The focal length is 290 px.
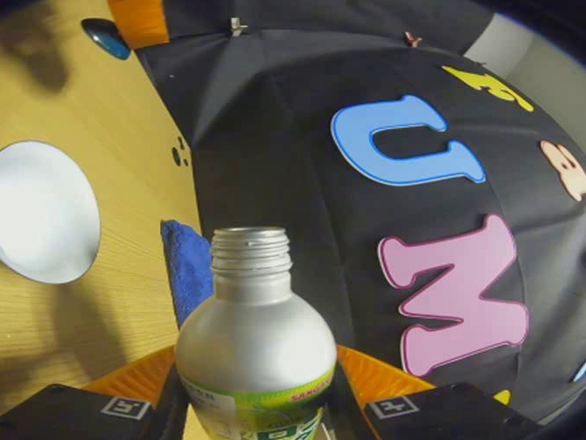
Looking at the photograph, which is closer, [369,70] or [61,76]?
[61,76]

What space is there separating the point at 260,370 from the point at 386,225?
0.50 metres

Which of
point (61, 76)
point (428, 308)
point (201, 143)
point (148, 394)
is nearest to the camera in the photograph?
point (148, 394)

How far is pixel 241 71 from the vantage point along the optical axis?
53.4 centimetres

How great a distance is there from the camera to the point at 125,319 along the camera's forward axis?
216mm

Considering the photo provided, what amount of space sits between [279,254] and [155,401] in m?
0.07

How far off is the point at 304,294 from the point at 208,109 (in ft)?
1.70

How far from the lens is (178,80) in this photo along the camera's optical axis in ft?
1.76

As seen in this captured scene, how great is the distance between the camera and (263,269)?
9.0 cm

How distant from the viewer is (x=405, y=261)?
501 mm

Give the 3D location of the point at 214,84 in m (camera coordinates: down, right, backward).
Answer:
(-0.365, -0.169, -0.548)

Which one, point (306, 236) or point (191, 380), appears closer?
point (191, 380)

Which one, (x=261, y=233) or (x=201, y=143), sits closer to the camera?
(x=261, y=233)

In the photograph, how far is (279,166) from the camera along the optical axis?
60.4 centimetres

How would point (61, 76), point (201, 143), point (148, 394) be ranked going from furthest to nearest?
point (201, 143)
point (61, 76)
point (148, 394)

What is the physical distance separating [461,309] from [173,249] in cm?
54.9

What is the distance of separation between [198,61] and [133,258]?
1.774ft

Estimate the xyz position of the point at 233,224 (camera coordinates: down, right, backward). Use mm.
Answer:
(10, -130, -594)

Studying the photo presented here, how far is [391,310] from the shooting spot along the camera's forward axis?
18.86 inches

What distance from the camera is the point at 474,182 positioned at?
0.52 meters

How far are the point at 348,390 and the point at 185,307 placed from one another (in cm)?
34.3

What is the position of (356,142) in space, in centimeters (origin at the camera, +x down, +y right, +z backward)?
(-19.2, 14.1, -56.6)

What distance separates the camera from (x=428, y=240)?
508 millimetres
